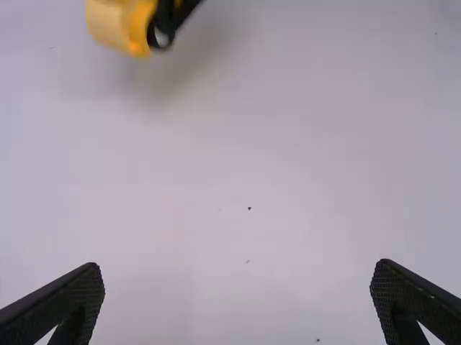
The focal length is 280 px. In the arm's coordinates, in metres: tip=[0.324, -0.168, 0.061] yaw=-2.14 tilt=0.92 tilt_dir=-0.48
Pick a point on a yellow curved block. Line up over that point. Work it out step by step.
Yellow curved block: at (117, 23)
Spot straight below the gripper: (255, 294)
Offset right in the image ≈ -0.079 m
Offset up in the image ≈ 0.158 m
Image right, in the arm's axes = (cos(yaw), sin(yaw)) = (cos(-2.14), sin(-2.14)) = (-0.539, -0.842)
Image up, in the arm's axes = (-sin(yaw), cos(yaw)) = (0.842, -0.539)
Move = offset right · image right + offset up · image up = -0.079 · (-0.539, -0.842) + 0.158 · (0.842, -0.539) = (0.176, -0.019) m
New position = tip + move = (0.324, -0.168) + (0.176, -0.019) = (0.500, -0.187) m
Distance to move = √(0.176² + (-0.019)²) = 0.177 m
Already lined up (within 0.02 m)? 0.177 ≥ 0.02, so no
